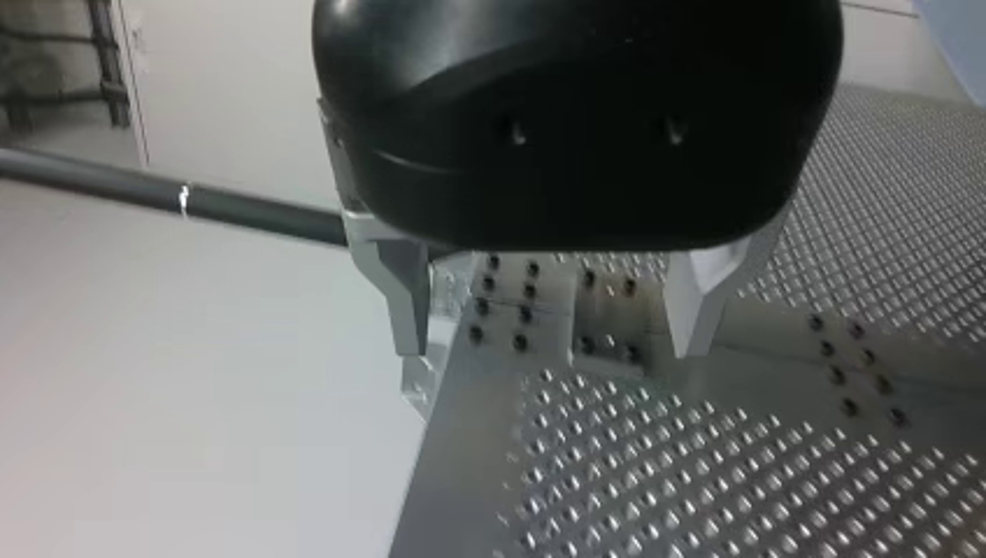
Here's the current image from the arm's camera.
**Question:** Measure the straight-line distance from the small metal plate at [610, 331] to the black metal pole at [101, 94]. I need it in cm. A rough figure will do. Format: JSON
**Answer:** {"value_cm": 201}

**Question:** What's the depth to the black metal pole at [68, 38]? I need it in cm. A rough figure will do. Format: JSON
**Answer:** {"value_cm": 190}

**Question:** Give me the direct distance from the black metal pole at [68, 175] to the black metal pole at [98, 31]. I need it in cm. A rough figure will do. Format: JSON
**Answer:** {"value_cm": 157}

